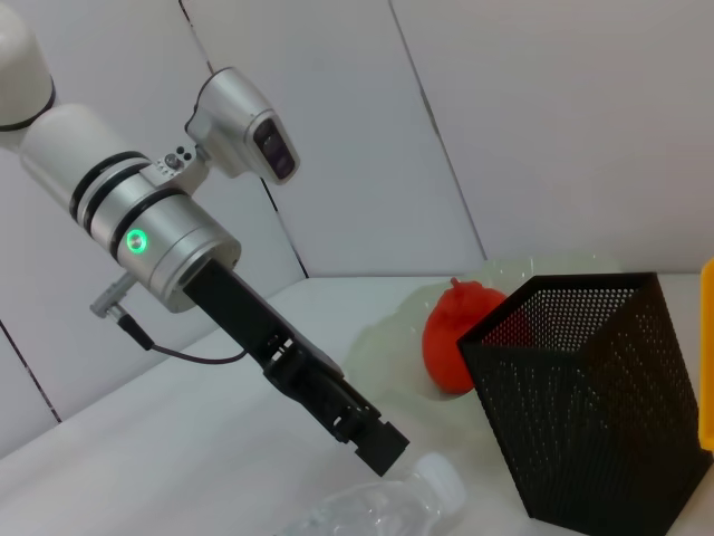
**Tell which is farther away: the spot at pixel <309, 214> or the spot at pixel <244, 434>.**
spot at pixel <309, 214>

**How far is the spot at pixel <54, 299> from me, looking through this camera (inches)? Roughly is fine. Number only.**
35

**Compared with the spot at pixel <553, 289>, is the spot at pixel <408, 264> farther from the camera? Yes or no?**
Yes

**From this vantage point, how far off is the spot at pixel <566, 112> (inches)? Roughly is fine. Number only.**
23

**What's the distance between the spot at pixel <566, 112> and the spot at pixel <54, 299> (inches)? Roughly is fine. Number only.**
27

**If I drew a straight line from the spot at pixel <309, 214> to the spot at pixel <553, 289>, how long would it be (inches)? Roughly is fine. Number only.**
25

